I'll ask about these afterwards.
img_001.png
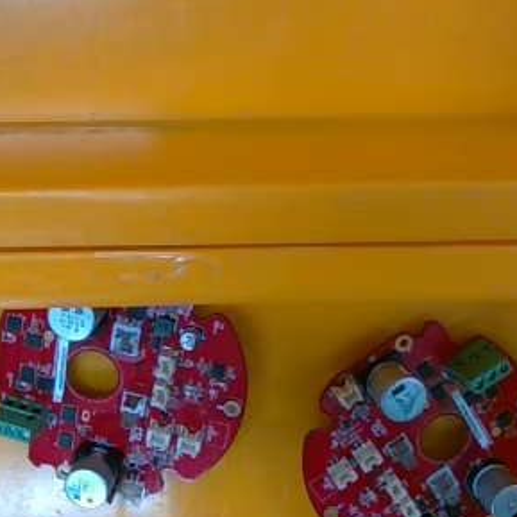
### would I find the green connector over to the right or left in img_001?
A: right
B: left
A: right

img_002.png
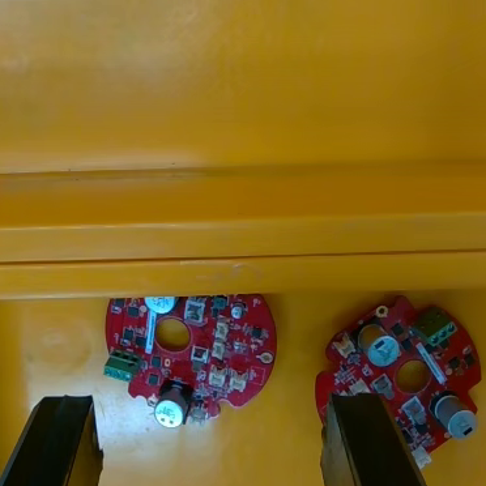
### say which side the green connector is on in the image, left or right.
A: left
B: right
A: left

